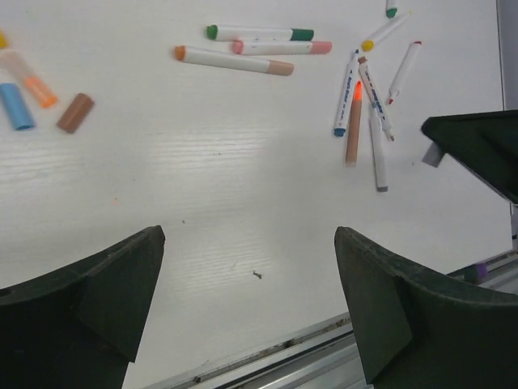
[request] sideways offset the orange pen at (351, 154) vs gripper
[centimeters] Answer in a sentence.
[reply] Compared with the fingertips, the orange pen at (351, 154) sits off to the side by 11.3 centimeters to the right.
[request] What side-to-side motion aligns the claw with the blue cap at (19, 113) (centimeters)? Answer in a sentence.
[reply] Seen from the wrist camera, the blue cap at (19, 113) is offset from the fingertips by 16.3 centimeters to the left.
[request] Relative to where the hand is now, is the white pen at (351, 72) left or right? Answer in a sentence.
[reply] From the hand's current position, the white pen at (351, 72) is to the right.
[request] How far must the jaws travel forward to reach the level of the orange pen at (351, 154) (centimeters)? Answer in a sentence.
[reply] The approach-axis offset between the TCP and the orange pen at (351, 154) is 19.3 centimeters.
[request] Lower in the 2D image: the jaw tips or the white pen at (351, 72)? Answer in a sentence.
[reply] The jaw tips are lower in the 2D image.
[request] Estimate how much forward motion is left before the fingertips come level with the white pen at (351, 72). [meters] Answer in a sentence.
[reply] Counting only the direction the gripper points, the white pen at (351, 72) is ahead of the jaw tips by 0.269 meters.
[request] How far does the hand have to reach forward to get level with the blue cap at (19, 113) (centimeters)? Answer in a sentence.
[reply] Depth-wise, along the approach, the blue cap at (19, 113) lies in front of the fingers by 10.3 centimeters.
